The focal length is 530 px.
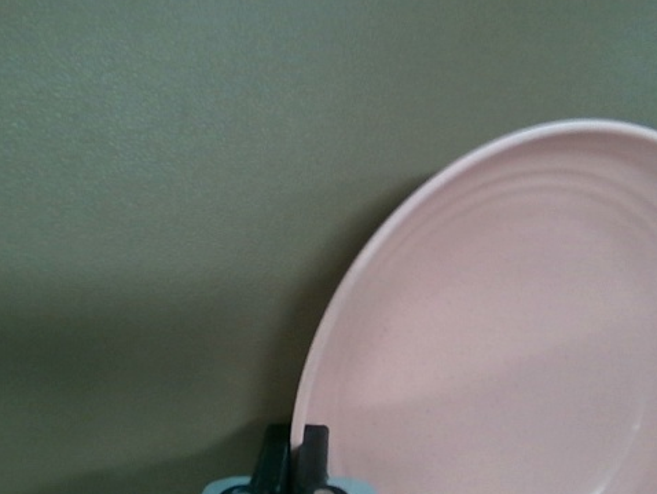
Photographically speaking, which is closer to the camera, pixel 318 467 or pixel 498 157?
pixel 318 467

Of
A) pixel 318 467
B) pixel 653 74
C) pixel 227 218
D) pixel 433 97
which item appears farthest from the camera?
pixel 653 74

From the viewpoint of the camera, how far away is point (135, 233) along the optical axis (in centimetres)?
14.9

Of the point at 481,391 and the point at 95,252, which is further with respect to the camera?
the point at 481,391

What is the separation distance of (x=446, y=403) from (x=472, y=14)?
0.135 m

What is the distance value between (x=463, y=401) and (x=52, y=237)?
0.133m

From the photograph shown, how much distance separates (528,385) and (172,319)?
12.0cm

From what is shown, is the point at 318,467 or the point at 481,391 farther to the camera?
the point at 481,391

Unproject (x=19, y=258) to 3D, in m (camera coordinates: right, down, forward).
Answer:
(-0.081, 0.003, 0.139)

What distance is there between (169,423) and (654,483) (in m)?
0.173

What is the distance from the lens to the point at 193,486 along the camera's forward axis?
6.20 inches

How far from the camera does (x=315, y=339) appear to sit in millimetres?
158

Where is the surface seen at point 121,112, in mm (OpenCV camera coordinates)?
(-57, -37, 147)

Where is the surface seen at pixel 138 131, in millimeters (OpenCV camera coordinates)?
(-53, -32, 149)

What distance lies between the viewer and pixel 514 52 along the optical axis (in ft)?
0.645

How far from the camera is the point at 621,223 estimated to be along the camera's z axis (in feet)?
0.577

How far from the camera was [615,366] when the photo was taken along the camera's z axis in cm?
19.0

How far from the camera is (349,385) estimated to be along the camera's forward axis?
0.158 m

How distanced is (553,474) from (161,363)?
0.140 m

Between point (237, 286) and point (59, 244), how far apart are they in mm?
50

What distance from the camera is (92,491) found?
14.8 centimetres

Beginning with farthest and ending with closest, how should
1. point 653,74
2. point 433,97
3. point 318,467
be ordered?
point 653,74 → point 433,97 → point 318,467

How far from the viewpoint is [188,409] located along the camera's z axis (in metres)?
0.156
